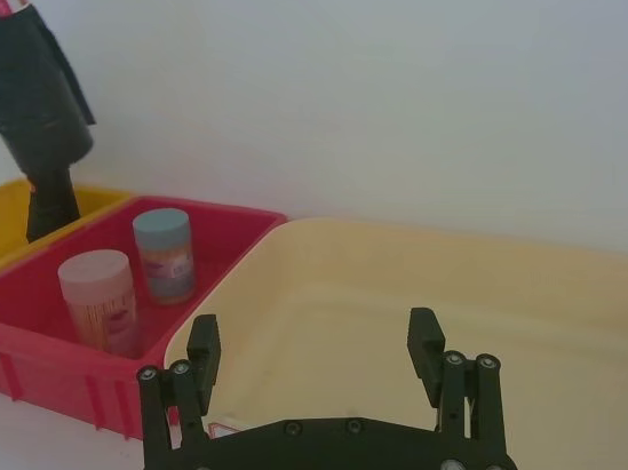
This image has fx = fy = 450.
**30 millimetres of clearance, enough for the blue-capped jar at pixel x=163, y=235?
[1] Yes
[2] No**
2

